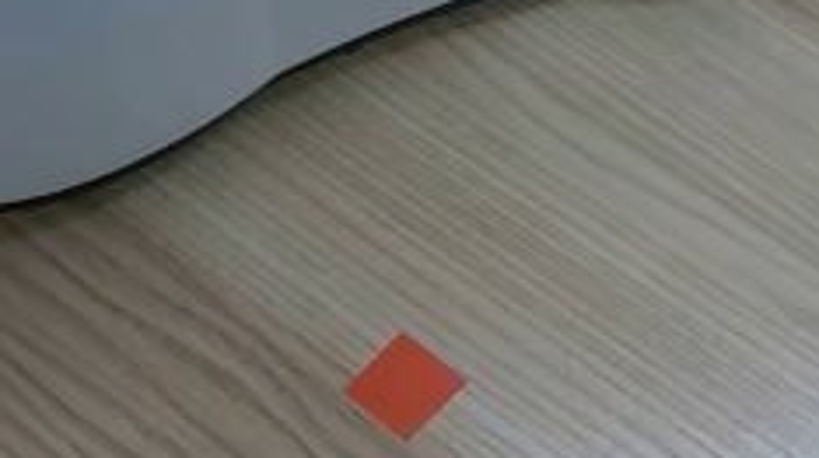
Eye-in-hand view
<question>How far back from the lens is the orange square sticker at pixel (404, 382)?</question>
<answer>approx. 0.30m</answer>
